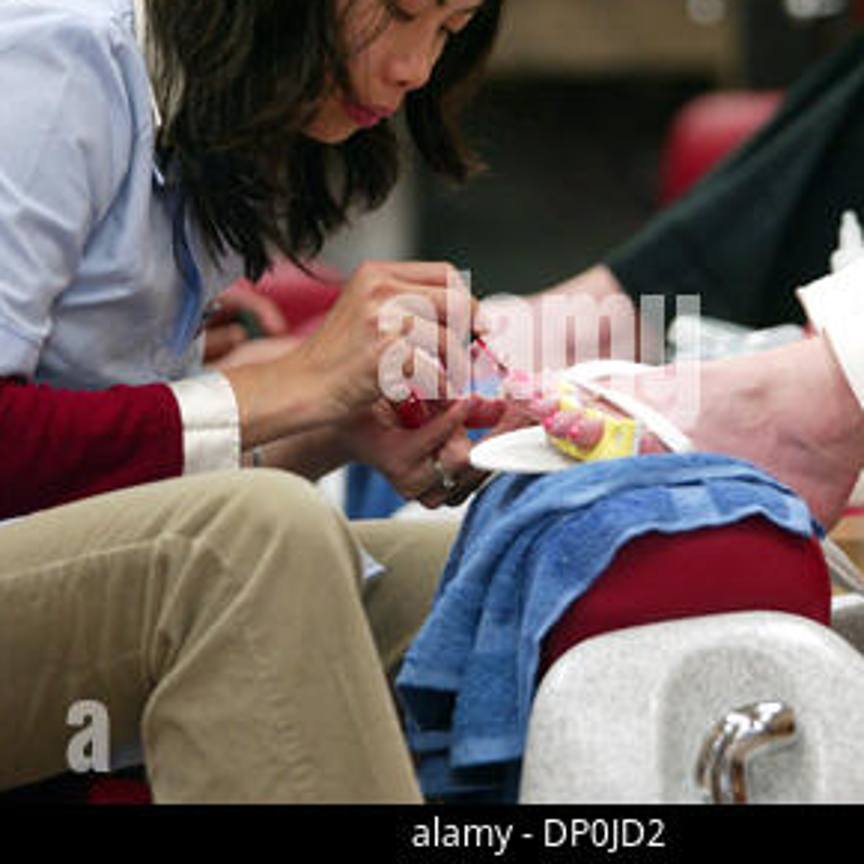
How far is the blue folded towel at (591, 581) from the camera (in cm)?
351.6
